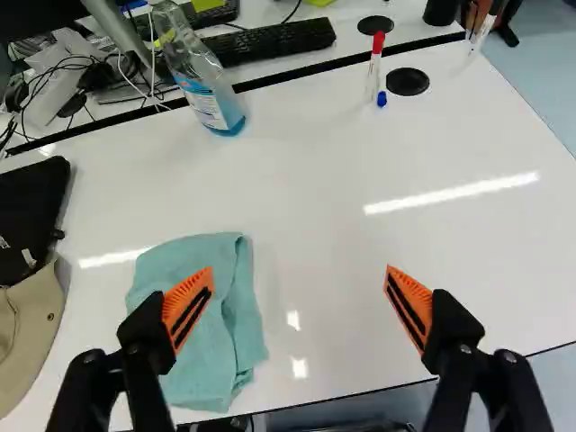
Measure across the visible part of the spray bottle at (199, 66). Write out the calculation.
Physical span ~ 7.9 cm
Edge pixels: (176, 81), (215, 57)
Span in pixels = sqrt((215 - 176)**2 + (81 - 57)**2) = 46 px
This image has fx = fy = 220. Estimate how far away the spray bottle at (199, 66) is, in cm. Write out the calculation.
Distance = focal length * physical span / span in pixels = 220 * 7.9 / 46 = 37.8 cm
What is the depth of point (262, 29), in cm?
53.2
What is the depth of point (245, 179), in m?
0.40
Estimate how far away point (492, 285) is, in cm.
28.2
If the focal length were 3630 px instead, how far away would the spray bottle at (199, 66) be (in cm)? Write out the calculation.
Distance = focal length * physical span / span in pixels = 3630 * 7.9 / 46 = 623.4 cm
